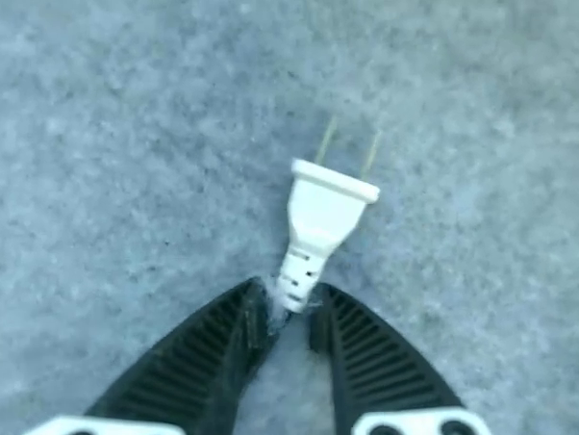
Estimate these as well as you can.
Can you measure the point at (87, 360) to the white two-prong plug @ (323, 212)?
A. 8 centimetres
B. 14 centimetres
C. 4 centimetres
A
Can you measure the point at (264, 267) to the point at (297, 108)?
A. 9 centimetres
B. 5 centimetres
B
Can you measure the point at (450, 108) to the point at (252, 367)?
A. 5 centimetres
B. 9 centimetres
B
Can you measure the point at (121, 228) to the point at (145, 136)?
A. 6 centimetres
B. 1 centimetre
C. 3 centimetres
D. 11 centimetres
C
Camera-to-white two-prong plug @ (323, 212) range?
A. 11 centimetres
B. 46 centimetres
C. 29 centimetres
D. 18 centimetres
A
